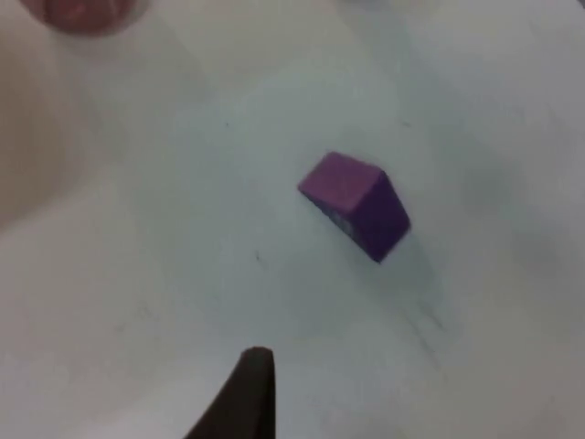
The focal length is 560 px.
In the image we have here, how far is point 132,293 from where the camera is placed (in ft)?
0.912

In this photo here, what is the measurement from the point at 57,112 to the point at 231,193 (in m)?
0.100

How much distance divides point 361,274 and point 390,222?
1.24 inches

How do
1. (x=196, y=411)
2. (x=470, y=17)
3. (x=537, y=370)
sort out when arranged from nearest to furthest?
(x=196, y=411) → (x=537, y=370) → (x=470, y=17)

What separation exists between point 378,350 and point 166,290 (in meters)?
0.112

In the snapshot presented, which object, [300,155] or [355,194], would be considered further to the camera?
[300,155]

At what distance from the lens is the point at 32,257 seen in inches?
10.89

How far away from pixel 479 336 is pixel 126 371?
0.591 ft

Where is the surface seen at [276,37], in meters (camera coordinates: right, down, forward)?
(-0.008, -0.113, 0.318)

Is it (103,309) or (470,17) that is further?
(470,17)

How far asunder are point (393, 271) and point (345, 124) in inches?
3.37

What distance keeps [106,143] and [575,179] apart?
26.0cm

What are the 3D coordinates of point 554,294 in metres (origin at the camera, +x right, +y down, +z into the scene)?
(0.142, 0.032, 0.305)

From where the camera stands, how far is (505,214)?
0.311 metres

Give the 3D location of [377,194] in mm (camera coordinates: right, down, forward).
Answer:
(42, -20, 275)

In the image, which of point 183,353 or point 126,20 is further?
point 126,20

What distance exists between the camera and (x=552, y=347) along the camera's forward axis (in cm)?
29.8

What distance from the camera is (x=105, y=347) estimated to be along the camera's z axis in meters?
0.271

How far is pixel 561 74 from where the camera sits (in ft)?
1.097

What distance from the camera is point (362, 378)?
0.283m

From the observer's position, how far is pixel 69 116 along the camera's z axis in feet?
0.966

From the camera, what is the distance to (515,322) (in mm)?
298

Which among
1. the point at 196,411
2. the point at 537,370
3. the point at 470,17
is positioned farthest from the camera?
the point at 470,17
